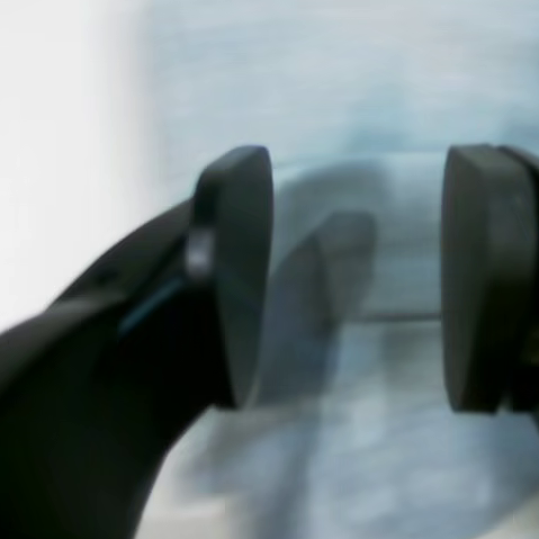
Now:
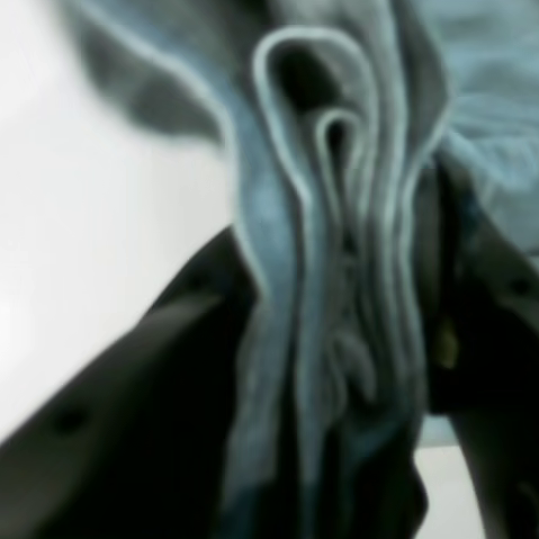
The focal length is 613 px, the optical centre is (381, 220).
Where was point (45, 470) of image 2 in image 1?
on the gripper
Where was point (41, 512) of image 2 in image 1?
on the gripper
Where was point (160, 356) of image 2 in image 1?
on the gripper
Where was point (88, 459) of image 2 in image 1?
on the gripper
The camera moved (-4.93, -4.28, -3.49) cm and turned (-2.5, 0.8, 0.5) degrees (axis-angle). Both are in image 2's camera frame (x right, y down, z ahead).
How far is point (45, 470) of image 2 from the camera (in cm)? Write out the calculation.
Match in image 1: it moves with the camera, so can't triangulate
Depth by eye ≈ 5.4 cm
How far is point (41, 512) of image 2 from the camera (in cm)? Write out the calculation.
Match in image 1: it moves with the camera, so can't triangulate
Depth by eye ≈ 4.9 cm
